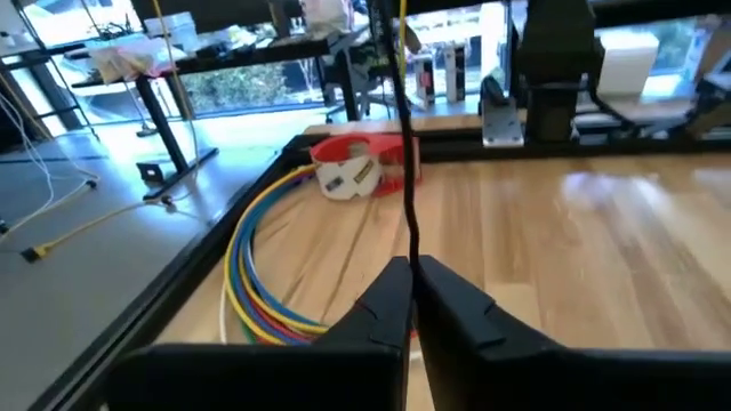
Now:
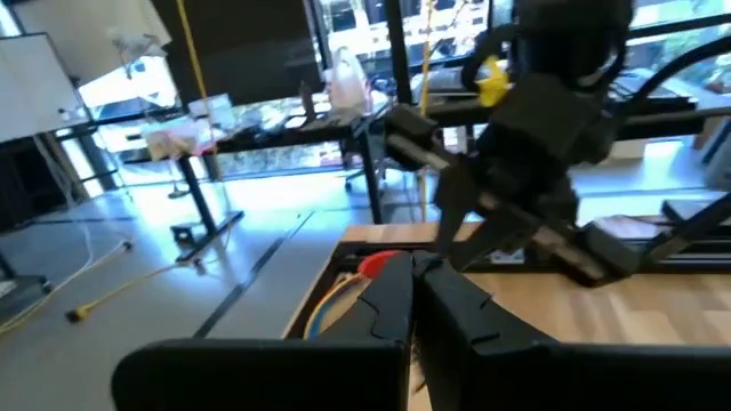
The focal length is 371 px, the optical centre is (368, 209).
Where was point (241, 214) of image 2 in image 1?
[215, 150]
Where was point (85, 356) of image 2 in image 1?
[44, 295]
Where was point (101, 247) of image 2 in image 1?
[63, 186]
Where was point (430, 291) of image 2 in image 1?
on the gripper
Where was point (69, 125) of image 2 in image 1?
[16, 51]
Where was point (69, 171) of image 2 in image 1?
[21, 106]
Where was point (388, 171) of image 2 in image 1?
[372, 107]
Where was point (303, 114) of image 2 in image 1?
[276, 35]
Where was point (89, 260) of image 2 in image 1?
[50, 200]
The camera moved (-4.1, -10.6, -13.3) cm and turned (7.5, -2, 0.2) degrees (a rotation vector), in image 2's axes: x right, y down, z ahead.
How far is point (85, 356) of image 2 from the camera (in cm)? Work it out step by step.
In image 1: (44, 295)
Lens distortion: small
With the camera's turn undone = (44, 295) rotated by (-7.5, 2, -0.2) degrees = (54, 346)
Disparity in x = 54 - 85 = -31 px
Pixels from centre = 54 - 368 = -314 px
Depth = (focal length · move right - pixels from centre · move ahead) / disparity = (371 · (-4.1) - (-314) · (-13.3)) / (-31) = (-1521.1 - 4176.2) / (-31) = -5697.3 / (-31) = 183.8 cm
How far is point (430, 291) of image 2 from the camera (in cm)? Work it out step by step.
In image 1: it moves with the camera, so can't triangulate
Depth ≈ 7.8 cm
